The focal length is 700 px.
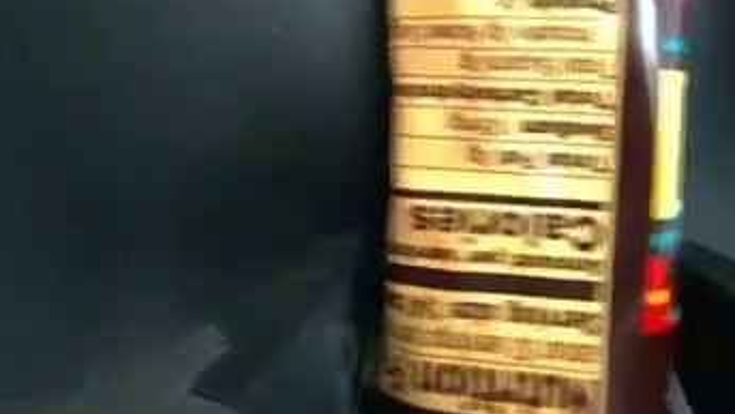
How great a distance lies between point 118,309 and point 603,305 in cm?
8.6

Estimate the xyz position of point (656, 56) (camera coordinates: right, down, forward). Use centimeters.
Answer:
(3.5, -1.8, 7.9)

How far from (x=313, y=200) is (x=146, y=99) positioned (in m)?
0.033

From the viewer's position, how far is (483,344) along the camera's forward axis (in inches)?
3.41

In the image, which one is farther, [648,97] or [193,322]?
[193,322]

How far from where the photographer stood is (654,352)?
8.5 cm

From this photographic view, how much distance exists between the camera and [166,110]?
0.124m

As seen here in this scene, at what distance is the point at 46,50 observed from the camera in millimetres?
122

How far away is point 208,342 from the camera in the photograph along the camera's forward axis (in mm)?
74

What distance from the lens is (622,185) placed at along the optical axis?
80mm

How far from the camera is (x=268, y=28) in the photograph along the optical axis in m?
0.123

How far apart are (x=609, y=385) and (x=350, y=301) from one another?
0.034 m

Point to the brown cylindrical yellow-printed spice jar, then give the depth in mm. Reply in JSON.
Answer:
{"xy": [532, 161], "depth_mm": 82}

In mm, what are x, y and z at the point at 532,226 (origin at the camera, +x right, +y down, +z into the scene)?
(20, 2, 83)

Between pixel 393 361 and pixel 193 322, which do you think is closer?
pixel 393 361

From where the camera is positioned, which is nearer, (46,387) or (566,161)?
(566,161)

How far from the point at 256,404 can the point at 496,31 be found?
0.160 feet

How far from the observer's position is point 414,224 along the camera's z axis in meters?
0.089
